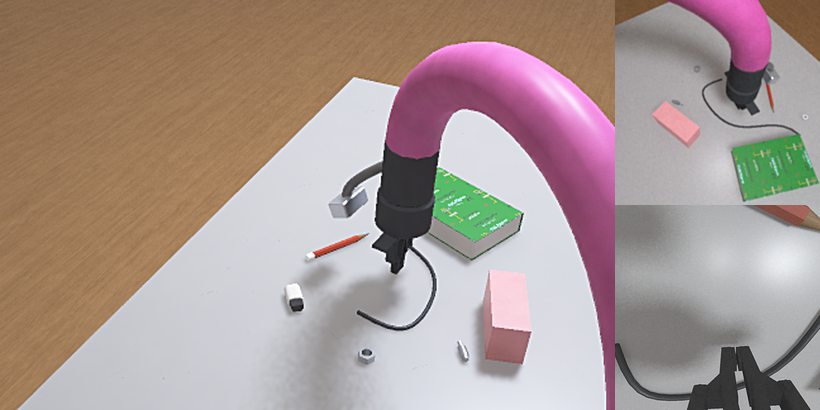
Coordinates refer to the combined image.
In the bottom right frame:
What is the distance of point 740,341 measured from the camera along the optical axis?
0.11m

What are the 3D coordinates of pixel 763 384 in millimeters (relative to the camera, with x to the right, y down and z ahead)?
(24, 41, 67)

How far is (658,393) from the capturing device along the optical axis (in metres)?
0.14

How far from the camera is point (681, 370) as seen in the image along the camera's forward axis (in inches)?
4.93

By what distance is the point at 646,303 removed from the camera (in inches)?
3.78

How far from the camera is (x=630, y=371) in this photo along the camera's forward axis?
0.399 feet

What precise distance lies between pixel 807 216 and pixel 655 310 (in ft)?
0.37

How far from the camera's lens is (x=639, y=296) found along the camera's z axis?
94 millimetres

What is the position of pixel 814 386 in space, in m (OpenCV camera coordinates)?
(0.108, 0.087, 0.139)

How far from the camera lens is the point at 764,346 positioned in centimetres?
11.5

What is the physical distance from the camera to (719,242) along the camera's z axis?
0.262 ft

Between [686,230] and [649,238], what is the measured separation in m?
0.02

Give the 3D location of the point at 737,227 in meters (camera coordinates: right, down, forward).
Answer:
(0.012, -0.048, 0.077)

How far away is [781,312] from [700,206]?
0.09 m

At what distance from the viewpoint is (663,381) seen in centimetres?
13.1
